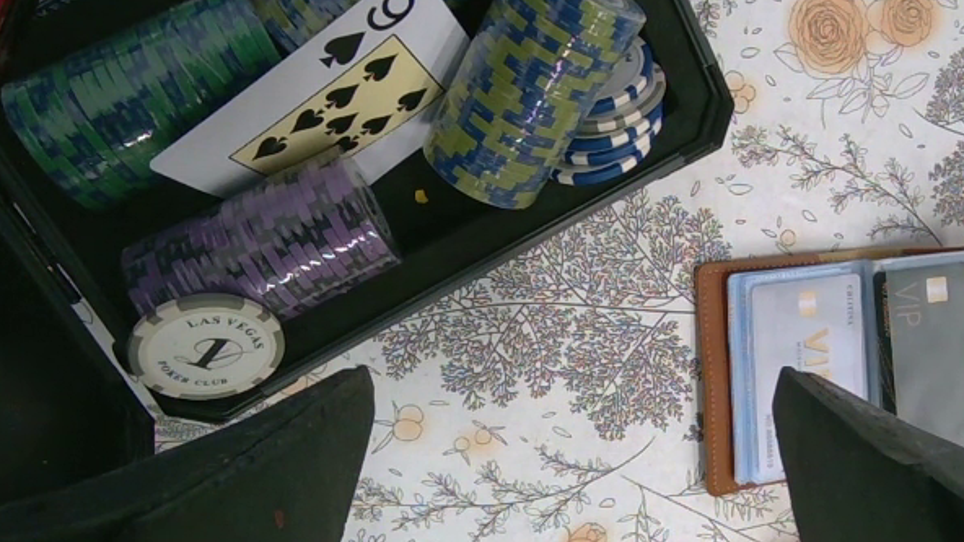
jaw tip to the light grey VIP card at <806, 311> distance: 188 mm
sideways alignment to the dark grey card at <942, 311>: right by 159 mm
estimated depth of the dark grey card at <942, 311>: 310 mm
